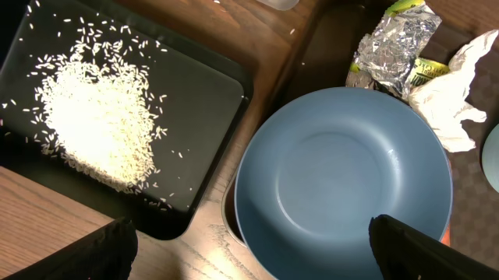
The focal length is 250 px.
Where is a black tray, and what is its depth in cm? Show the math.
Location: (205, 82)
Endpoints: (61, 193), (144, 18)
Size in pixels = sqrt((144 - 61)^2 + (193 - 18)^2) = 194 px
Physical size ≈ 20.8 cm
Distance from the camera = focal length * physical size / size in pixels = 250 * 20.8 / 194 = 26.8 cm
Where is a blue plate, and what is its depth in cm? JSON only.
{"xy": [345, 163], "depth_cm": 27.7}
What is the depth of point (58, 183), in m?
0.272
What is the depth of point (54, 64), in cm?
27.0
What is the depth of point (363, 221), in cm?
28.2
